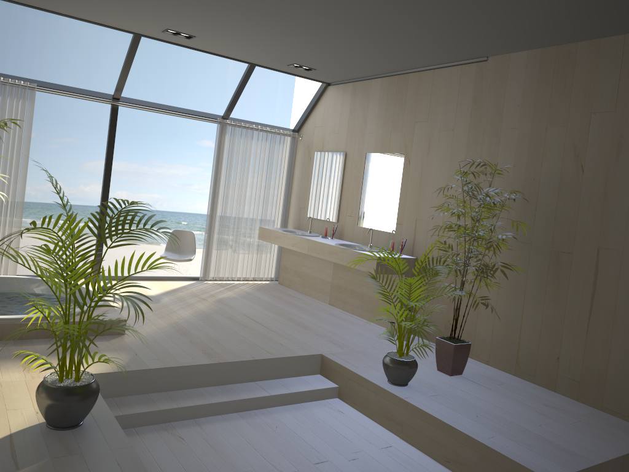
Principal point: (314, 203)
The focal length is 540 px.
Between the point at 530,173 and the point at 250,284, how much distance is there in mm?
3993

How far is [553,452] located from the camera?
124 inches

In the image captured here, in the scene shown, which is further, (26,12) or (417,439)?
(26,12)

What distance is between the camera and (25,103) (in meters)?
5.66

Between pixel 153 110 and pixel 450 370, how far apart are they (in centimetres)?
437

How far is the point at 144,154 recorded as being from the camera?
1642cm

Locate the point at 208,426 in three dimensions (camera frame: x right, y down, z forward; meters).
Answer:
(-0.69, 1.45, 3.53)

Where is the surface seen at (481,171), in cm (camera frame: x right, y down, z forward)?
(129, -24, 420)

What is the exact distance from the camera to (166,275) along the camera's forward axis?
16888 mm

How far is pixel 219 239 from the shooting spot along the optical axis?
7.09 metres

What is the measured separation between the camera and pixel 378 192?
615 cm

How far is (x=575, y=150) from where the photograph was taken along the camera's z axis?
4.26 meters

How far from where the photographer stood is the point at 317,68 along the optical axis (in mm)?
6347

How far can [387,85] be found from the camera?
20.3 ft

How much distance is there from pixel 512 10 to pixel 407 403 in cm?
281

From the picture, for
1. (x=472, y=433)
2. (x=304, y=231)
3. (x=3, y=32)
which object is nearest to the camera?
(x=472, y=433)

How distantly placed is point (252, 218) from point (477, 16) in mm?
4137

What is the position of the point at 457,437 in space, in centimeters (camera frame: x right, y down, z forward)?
(87, 142, 330)

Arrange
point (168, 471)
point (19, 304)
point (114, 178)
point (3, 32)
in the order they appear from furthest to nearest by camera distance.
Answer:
1. point (114, 178)
2. point (3, 32)
3. point (19, 304)
4. point (168, 471)

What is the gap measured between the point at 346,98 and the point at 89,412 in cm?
492

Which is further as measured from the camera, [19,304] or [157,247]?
[157,247]

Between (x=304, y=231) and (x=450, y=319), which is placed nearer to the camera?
(x=450, y=319)

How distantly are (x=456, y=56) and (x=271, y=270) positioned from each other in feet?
12.5
